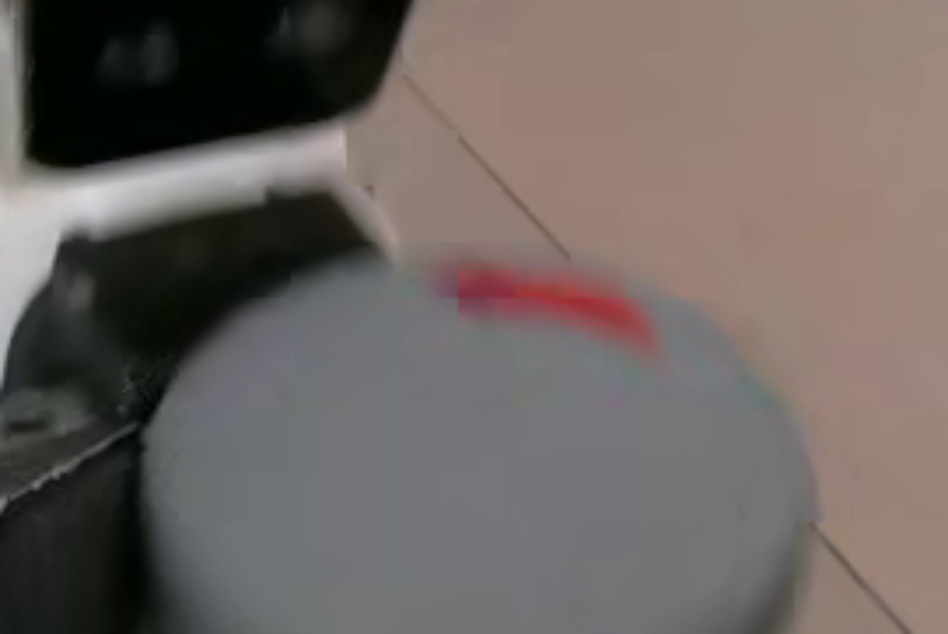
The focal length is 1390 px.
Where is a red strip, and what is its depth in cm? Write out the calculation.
Location: (564, 299)
Edge pixels: (447, 276), (651, 323)
Span in the image = sqrt((651 - 447)^2 + (323 - 276)^2) = 209 px
Physical span: about 1.7 cm
Depth = focal length * physical span / span in the image = 1390 * 1.7 / 209 = 11.3 cm
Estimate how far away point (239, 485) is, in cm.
9.0
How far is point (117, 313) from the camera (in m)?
0.148
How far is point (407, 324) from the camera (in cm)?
10.4
